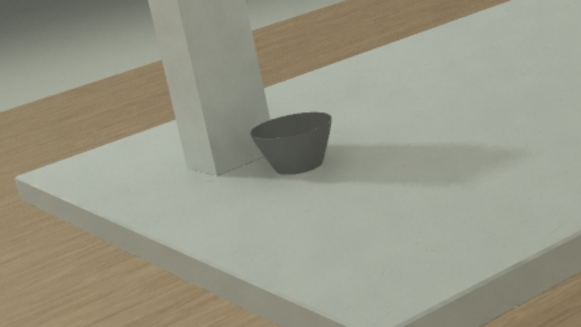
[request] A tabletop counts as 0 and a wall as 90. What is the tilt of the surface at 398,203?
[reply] Around 0°.
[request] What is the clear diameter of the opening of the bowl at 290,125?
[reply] Around 8 cm.
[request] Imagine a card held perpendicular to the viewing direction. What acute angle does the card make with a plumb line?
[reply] Around 17°.
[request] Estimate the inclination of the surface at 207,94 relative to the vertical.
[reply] Around 0°.
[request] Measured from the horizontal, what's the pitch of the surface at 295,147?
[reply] Around 69°.
